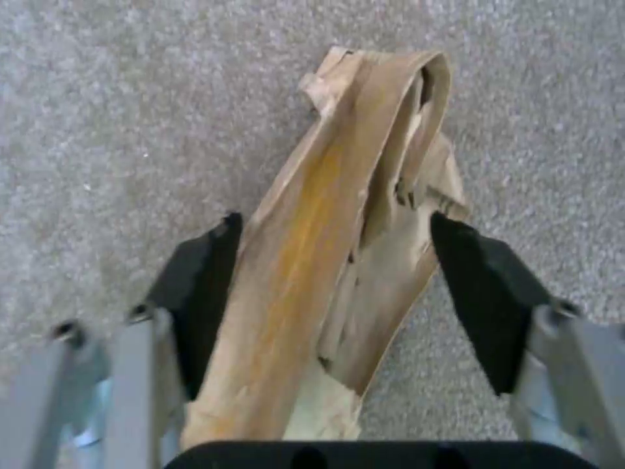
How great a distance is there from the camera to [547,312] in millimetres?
77

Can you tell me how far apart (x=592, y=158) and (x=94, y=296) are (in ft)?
0.84

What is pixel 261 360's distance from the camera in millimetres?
115

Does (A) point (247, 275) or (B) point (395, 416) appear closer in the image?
(A) point (247, 275)

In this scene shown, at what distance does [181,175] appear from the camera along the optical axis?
0.17 m

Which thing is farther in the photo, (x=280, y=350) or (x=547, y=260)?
(x=547, y=260)

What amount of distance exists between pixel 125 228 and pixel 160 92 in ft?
0.19

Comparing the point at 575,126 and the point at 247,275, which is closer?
the point at 247,275

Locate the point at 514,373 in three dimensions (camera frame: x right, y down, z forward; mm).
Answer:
(53, 28, 84)

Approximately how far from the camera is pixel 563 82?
0.514 ft

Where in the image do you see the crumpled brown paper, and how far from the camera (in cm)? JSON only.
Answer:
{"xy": [338, 260], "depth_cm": 10.9}

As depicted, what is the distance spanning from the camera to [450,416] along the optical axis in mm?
156

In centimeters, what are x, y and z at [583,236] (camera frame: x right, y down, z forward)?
(13.2, 0.1, 15.5)

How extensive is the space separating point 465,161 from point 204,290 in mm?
132

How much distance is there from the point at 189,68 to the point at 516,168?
6.71 inches

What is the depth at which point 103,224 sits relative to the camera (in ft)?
0.55

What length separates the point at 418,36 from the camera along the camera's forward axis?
0.16 meters

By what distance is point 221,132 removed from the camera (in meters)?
0.16
